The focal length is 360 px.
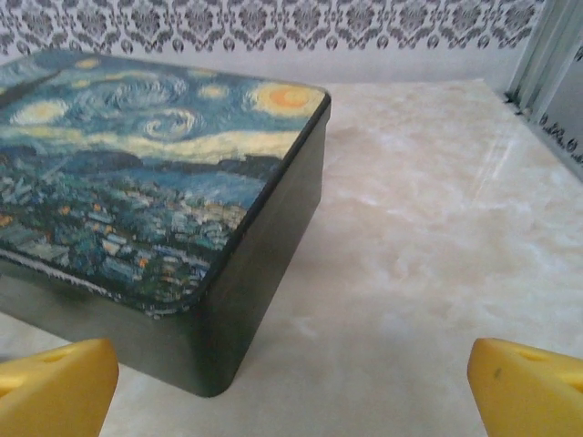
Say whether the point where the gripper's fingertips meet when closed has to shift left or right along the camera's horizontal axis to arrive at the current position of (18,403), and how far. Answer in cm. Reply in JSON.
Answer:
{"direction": "left", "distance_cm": 4.8}

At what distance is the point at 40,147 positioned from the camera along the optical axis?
0.185 metres

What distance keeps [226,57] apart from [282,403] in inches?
15.16

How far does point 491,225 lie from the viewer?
263 millimetres

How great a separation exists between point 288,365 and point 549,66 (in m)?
0.455

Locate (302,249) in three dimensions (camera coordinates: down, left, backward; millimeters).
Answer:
(19, -8, -247)

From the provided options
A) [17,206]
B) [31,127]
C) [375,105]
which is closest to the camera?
[17,206]

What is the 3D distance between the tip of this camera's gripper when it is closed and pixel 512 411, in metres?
0.051

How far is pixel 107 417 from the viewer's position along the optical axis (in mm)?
172

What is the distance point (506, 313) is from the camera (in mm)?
211

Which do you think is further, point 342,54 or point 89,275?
point 342,54

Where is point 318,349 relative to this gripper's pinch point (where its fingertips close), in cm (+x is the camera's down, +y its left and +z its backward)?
(3.4, -1.4, -10.3)

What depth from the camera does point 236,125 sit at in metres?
0.198

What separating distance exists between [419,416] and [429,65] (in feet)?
1.325

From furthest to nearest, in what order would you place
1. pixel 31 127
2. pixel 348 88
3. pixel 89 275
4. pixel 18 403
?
1. pixel 348 88
2. pixel 31 127
3. pixel 89 275
4. pixel 18 403

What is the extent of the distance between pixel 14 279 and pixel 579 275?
0.314 metres

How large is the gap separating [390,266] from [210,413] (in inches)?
5.44

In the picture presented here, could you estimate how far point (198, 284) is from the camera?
124 millimetres

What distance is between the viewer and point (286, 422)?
0.558ft

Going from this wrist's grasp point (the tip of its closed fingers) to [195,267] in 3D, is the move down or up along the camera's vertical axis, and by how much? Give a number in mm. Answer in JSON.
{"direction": "up", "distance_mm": 19}

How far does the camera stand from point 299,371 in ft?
0.616

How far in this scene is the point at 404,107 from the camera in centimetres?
39.0

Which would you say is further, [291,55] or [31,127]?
[291,55]

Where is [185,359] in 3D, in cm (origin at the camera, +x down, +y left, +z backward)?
(5.7, 4.4, -14.7)

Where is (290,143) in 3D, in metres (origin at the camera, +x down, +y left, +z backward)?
(-0.041, 0.001, -0.186)

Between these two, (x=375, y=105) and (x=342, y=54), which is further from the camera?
(x=342, y=54)
